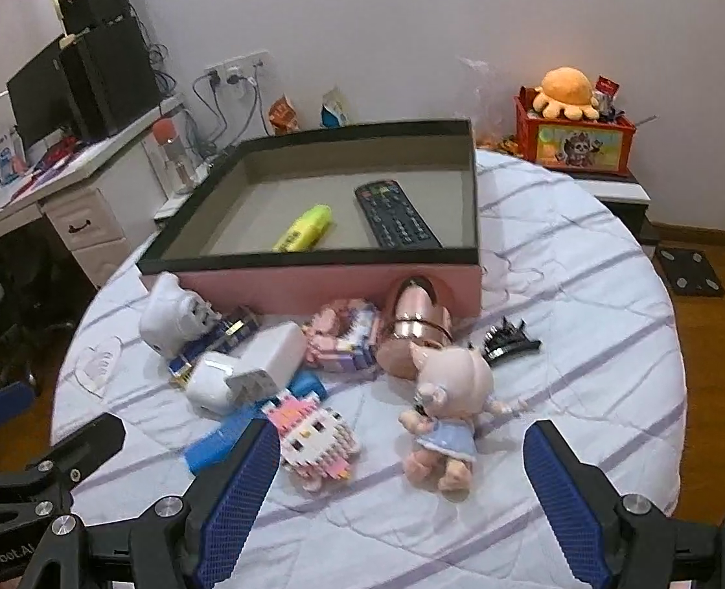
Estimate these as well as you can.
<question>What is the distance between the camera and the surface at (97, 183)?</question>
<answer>Approximately 911 millimetres.</answer>
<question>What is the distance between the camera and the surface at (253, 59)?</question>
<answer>Approximately 1126 millimetres.</answer>
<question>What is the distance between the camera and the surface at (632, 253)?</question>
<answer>Approximately 287 millimetres.</answer>
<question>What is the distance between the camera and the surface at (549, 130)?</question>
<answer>Approximately 923 millimetres.</answer>
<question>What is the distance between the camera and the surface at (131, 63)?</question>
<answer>Approximately 995 millimetres.</answer>
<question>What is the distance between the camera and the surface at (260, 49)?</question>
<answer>Approximately 1102 millimetres.</answer>
